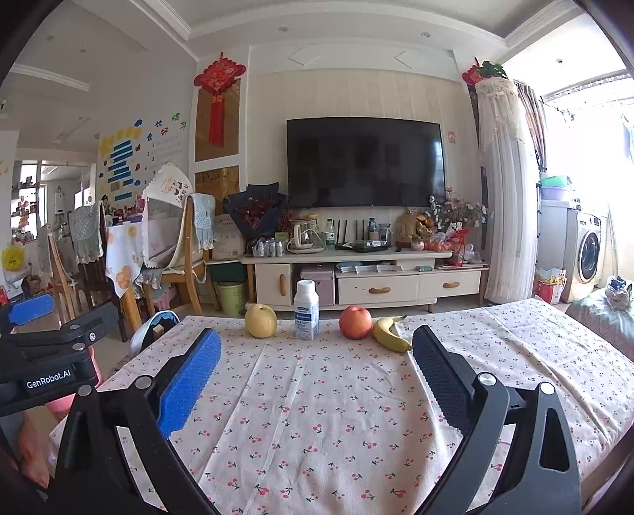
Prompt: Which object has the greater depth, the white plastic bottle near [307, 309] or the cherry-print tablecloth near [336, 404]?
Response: white plastic bottle

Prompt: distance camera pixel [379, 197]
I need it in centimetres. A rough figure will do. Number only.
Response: 172

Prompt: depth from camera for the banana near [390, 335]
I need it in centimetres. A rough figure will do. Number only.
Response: 48

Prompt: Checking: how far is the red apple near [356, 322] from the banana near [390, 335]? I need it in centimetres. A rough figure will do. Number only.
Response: 8

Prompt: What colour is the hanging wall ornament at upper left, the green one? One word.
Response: Red

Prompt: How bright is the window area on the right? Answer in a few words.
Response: Very bright, washed out

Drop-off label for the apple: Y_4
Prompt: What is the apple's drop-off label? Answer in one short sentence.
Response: The apple's drop-off label is Y_4.

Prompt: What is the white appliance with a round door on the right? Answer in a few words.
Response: A washing machine

